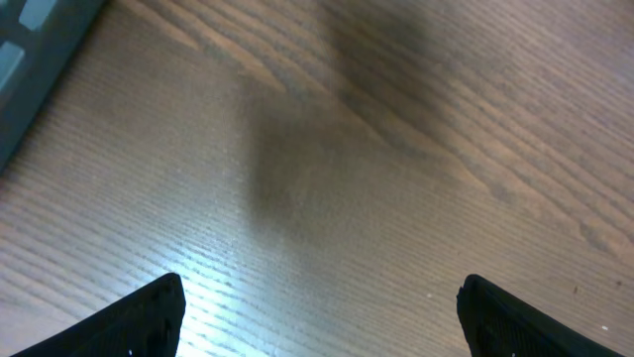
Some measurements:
Operator: What's the camera's distance to point (294, 293)? No need to be exact.
Robot: Roughly 209 millimeters.
Operator: Which object has the greater depth, point (551, 325) or point (241, 217)?
Robot: Point (241, 217).
Operator: Point (67, 178) is how far from the camera? No need to be exact.
Robot: Roughly 191 millimeters.
